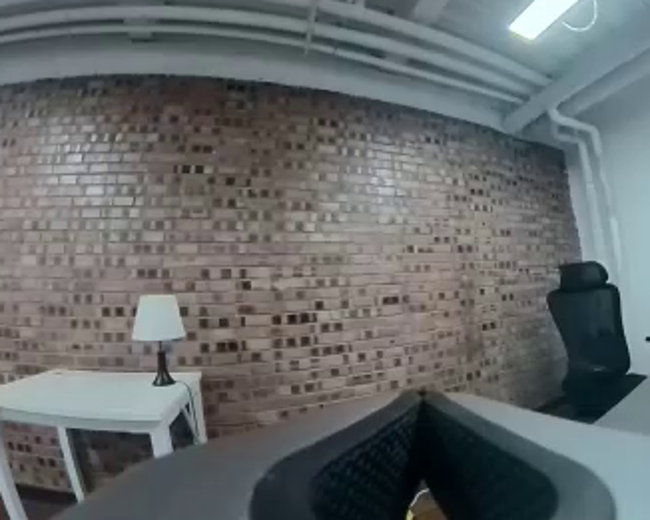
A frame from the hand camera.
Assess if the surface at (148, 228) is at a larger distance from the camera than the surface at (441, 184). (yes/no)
no
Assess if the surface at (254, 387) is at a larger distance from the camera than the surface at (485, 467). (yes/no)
yes
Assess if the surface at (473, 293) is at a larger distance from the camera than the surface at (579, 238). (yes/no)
no
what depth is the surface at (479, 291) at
1.83 metres
